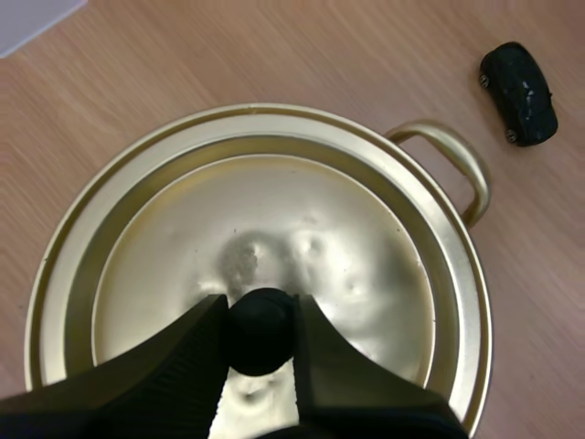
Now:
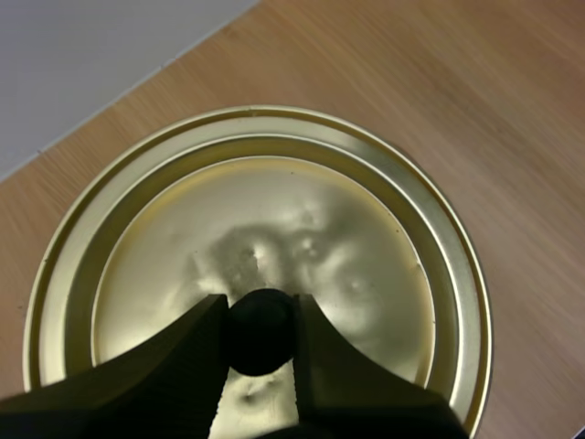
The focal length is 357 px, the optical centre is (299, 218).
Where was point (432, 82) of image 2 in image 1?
[457, 35]
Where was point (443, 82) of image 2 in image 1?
[470, 36]
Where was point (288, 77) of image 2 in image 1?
[268, 21]
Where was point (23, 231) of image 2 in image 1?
out of view
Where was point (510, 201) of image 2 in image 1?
[549, 192]
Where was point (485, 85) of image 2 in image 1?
[522, 41]
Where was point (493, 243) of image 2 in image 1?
[529, 245]
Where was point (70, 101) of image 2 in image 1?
out of view
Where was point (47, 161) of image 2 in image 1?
out of view
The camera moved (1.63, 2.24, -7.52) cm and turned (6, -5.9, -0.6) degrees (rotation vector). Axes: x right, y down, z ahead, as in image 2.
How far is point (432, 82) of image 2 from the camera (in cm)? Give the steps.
Match in image 1: (457, 35)
Lens distortion: small
Without the rotation = (457, 35) rotated by (-6, 5.9, 0.6) degrees = (496, 74)
Parallax in x = 496 − 432 = 64 px
Pixels from centre = 496 − 299 = 197 px
Depth = (focal length × move right − pixels from centre × move ahead) / parallax = (357 × 1.63 − 197 × (-7.52)) / 64 = (581.91 − (-1481.44)) / 64 = 2063.35 / 64 = 32.2 cm
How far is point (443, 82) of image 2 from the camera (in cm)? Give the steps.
Match in image 1: (470, 36)
Lens distortion: small
Without the rotation = (470, 36) rotated by (-6, 5.9, 0.6) degrees = (510, 74)
Parallax in x = 510 − 443 = 67 px
Pixels from centre = 510 − 299 = 211 px
Depth = (focal length × move right − pixels from centre × move ahead) / parallax = (357 × 1.63 − 211 × (-7.52)) / 67 = (581.91 − (-1586.72)) / 67 = 2168.63 / 67 = 32.4 cm
